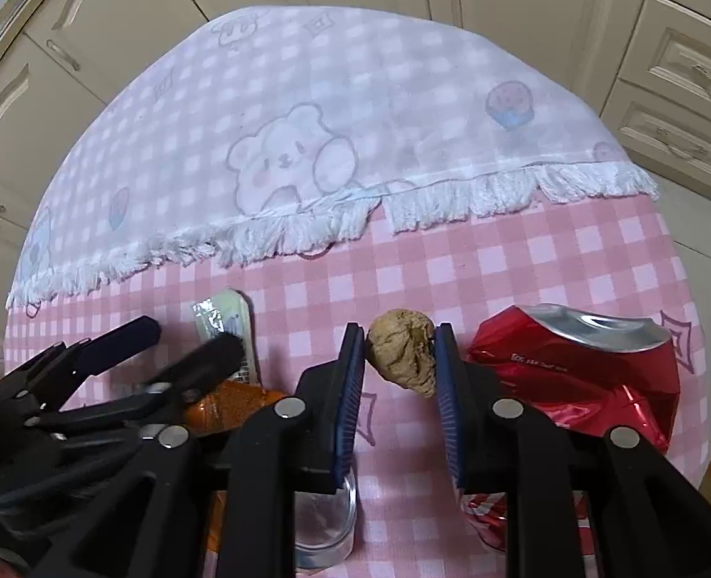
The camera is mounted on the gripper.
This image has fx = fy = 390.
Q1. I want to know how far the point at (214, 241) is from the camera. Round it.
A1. 21 cm.

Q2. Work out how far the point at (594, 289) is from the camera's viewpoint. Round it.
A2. 15 cm.

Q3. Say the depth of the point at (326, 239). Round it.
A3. 19 cm.

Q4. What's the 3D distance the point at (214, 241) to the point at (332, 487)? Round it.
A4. 17 cm.

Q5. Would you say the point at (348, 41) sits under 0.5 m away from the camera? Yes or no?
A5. Yes.

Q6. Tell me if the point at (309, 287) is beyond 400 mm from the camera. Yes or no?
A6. No.

